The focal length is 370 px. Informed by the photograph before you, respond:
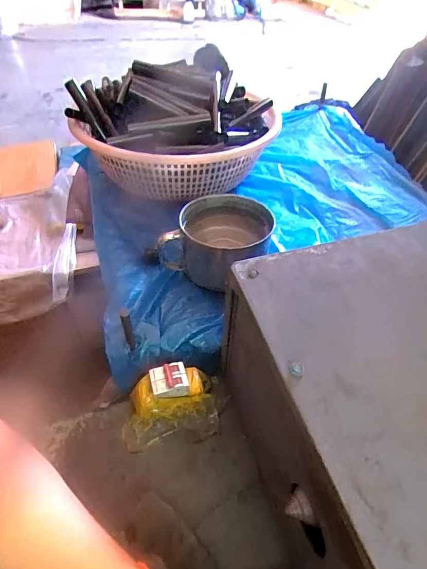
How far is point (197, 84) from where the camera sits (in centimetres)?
68.6

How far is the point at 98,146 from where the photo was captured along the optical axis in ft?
2.004

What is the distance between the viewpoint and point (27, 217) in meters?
1.323

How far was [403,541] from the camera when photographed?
0.221 metres

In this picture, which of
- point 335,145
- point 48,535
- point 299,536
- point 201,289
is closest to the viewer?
point 48,535

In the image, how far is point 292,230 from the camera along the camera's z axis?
66.4 centimetres

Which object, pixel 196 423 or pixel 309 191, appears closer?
pixel 196 423

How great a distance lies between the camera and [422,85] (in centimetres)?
89.8

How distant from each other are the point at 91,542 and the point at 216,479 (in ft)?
0.662

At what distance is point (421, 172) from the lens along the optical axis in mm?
1074

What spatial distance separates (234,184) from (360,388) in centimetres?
51.6

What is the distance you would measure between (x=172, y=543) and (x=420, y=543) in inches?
10.05

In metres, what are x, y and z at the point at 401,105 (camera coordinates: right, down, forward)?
(0.476, -0.455, 0.940)

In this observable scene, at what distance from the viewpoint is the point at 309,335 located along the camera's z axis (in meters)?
0.320

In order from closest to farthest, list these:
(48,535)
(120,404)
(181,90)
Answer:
(48,535), (120,404), (181,90)

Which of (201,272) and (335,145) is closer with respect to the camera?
(201,272)

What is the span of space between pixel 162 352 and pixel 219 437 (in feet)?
0.435

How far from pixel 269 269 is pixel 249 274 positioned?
0.074 feet

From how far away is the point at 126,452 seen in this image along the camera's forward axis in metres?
0.466

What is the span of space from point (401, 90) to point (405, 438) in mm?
930

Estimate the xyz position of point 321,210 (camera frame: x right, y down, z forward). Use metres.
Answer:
(0.204, -0.140, 0.699)

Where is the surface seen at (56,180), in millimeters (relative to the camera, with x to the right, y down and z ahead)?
(-574, -379, 1353)

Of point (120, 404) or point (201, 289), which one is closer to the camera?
point (120, 404)
